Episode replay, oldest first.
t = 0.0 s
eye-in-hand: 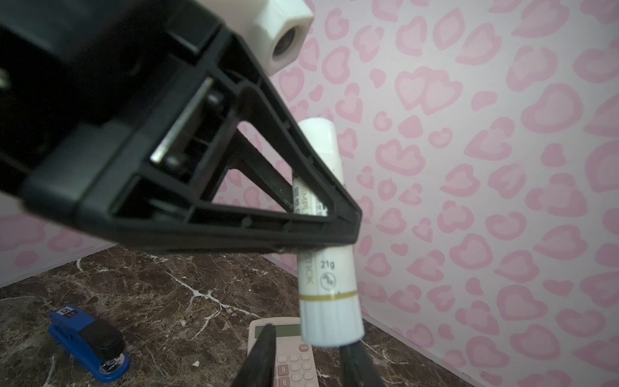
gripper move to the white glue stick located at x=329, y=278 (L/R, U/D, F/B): Right by 0.9cm, then up by 2.3cm, then back by 0.1cm
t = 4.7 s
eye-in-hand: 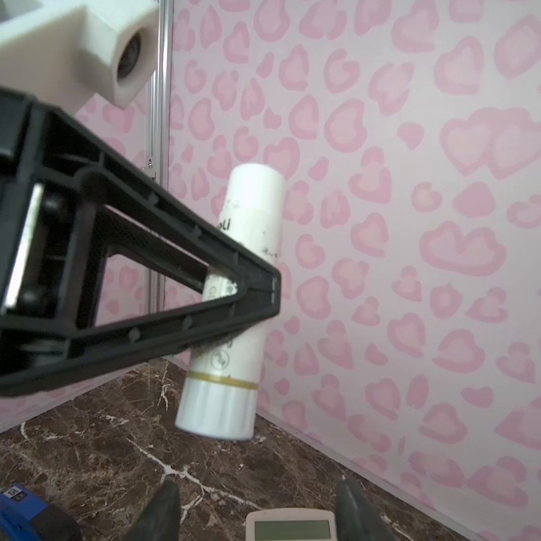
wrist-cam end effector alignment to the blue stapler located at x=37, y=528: Left by 23.9cm, then down by 30.1cm
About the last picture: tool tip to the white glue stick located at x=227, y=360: 3.1cm
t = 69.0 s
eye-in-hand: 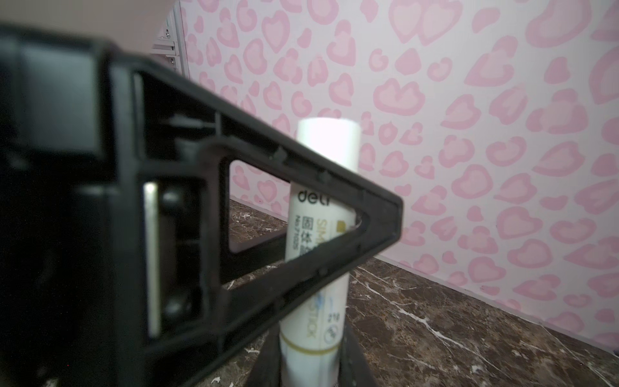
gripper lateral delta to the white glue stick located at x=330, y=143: Right by 0.8cm
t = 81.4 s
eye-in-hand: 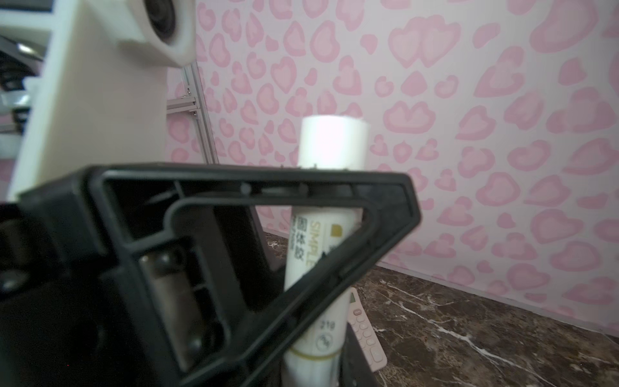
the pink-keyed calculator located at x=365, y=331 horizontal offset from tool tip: Right by 11.8cm
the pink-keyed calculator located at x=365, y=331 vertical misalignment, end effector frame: Down by 33.7cm
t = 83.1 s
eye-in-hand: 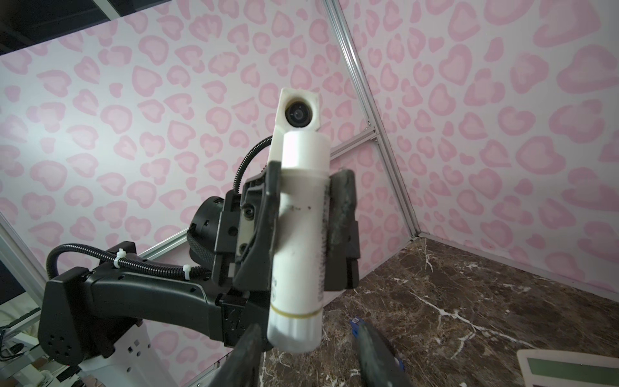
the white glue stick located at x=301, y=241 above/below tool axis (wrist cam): Up by 3.1cm
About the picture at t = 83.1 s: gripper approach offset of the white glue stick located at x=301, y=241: 1.0cm
